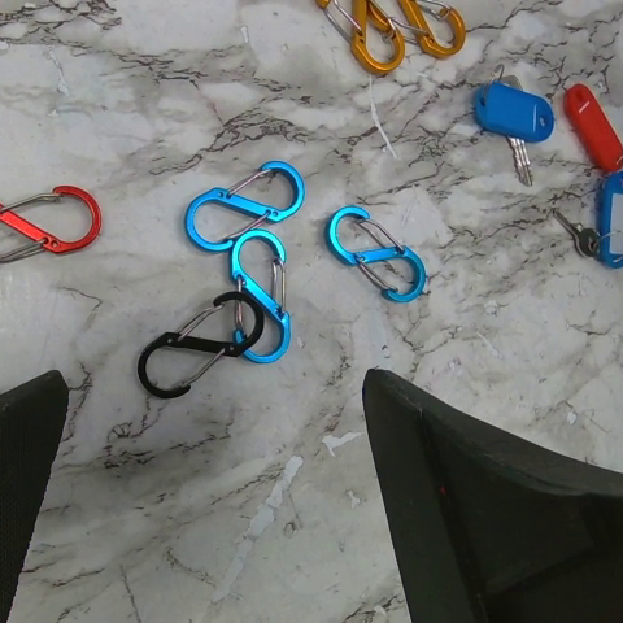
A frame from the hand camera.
Question: How far ahead of the fingertips is the red-tagged key, measured along the gripper's pointing direction? Reply in plain English.
Answer: The fingertips would come level with the red-tagged key after a forward move of 15.1 cm.

Question: How far away is the red clip at x=46, y=240 from the hand's fingertips? Reply in plain English.
Answer: The gap from the gripper tips to the red clip at x=46, y=240 is around 7.7 cm.

Question: Which way is the blue tag at x=508, y=110 from the fingertips, left or right, and how far? Reply in plain English.
Answer: For the fingers to line up with the blue tag at x=508, y=110, the hand should shift 13.3 cm right.

Question: how far ahead of the gripper tips is the blue tag at x=508, y=110 along its axis
Reply in plain English.
Answer: The gripper's remaining advance to be level with the blue tag at x=508, y=110 is 14.1 cm.

Question: What lateral offset separates the red-tagged key from the gripper's fingertips? Reply in plain English.
Answer: The TCP must translate sideways to align with the red-tagged key, by 18.3 cm right.

